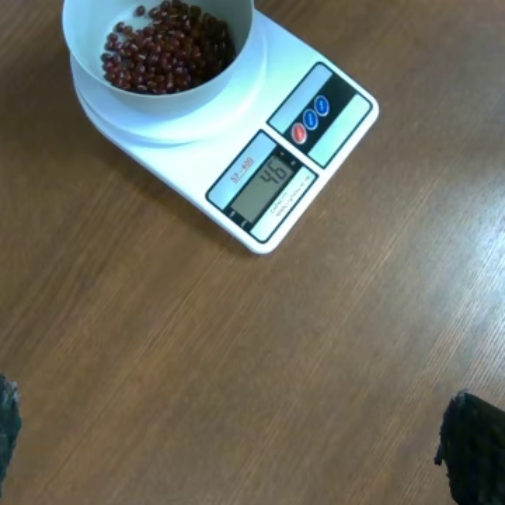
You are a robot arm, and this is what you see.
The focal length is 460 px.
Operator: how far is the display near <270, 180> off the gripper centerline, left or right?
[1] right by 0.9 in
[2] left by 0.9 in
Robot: [1] right by 0.9 in
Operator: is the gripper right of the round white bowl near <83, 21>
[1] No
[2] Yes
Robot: [2] Yes
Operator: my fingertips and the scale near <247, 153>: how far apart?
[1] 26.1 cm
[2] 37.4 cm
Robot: [1] 26.1 cm
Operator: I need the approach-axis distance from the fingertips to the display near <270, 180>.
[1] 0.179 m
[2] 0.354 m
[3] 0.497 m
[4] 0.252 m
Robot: [4] 0.252 m
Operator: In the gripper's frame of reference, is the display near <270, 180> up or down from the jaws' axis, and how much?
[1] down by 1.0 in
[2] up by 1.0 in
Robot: [1] down by 1.0 in
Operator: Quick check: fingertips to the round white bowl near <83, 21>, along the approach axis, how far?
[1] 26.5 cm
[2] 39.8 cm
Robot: [1] 26.5 cm
